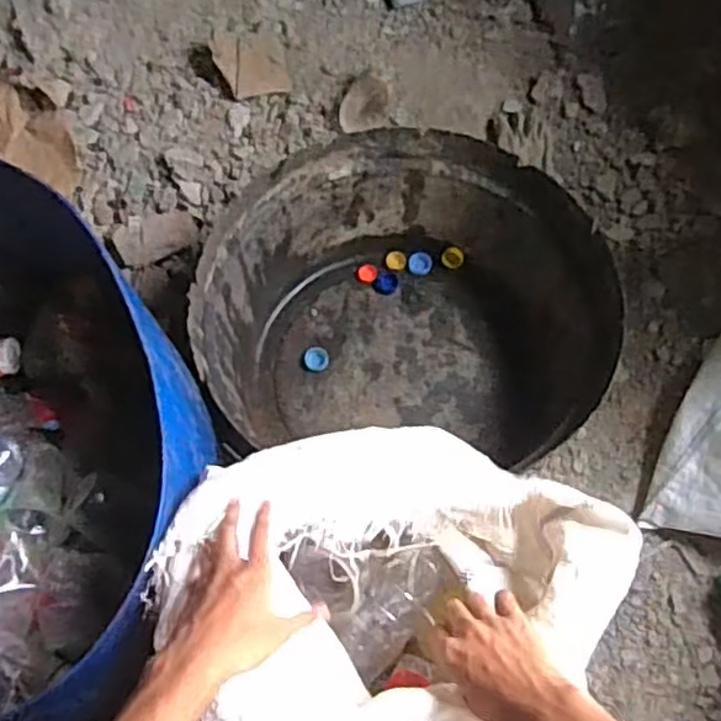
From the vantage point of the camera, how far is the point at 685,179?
1194 millimetres

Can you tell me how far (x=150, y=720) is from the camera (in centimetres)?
41.9

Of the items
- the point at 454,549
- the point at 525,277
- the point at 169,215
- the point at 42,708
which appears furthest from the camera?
the point at 169,215

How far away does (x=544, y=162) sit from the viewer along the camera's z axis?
119.6 centimetres

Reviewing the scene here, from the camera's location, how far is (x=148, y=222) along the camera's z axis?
1.167 meters

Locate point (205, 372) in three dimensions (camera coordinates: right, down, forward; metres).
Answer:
(-0.178, 0.016, 0.863)

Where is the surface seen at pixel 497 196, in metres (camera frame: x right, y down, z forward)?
(0.179, -0.210, 1.036)

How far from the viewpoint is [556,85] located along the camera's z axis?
1283 millimetres

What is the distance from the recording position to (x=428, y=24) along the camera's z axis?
1.325m

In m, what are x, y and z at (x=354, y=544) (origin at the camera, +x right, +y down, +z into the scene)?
(-0.006, 0.162, 0.646)

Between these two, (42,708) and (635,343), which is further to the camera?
(635,343)

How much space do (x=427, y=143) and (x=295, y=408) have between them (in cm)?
38.5

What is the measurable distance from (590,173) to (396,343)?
0.413 m

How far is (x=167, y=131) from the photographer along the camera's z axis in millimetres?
1253

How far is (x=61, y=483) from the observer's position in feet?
2.448

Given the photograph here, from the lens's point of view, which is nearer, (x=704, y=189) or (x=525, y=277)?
(x=525, y=277)

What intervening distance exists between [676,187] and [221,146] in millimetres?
697

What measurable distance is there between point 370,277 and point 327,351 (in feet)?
0.434

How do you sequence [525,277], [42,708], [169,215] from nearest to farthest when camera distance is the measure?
[42,708], [525,277], [169,215]

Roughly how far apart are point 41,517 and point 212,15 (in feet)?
3.088

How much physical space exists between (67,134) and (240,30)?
339 mm

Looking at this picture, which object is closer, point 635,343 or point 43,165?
point 635,343

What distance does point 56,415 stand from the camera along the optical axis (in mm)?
812
